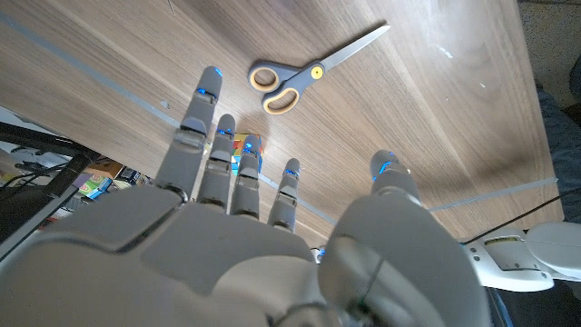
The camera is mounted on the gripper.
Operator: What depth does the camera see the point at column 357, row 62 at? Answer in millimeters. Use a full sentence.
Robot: The z-distance from the camera to the point at column 357, row 62 is 285mm.
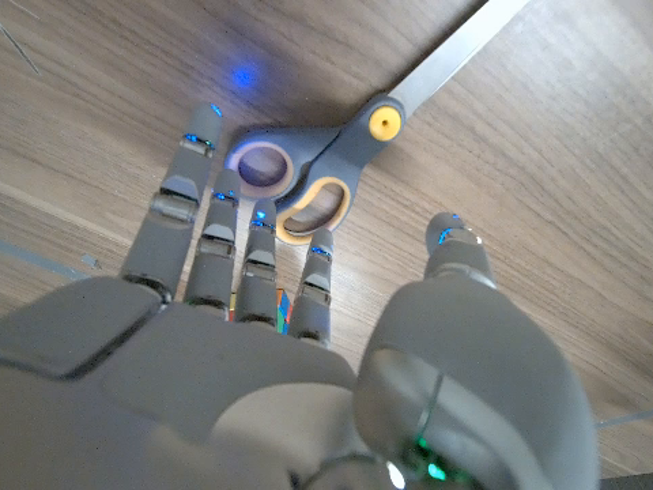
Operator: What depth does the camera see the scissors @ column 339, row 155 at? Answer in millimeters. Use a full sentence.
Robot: The z-distance from the camera to the scissors @ column 339, row 155 is 184mm.
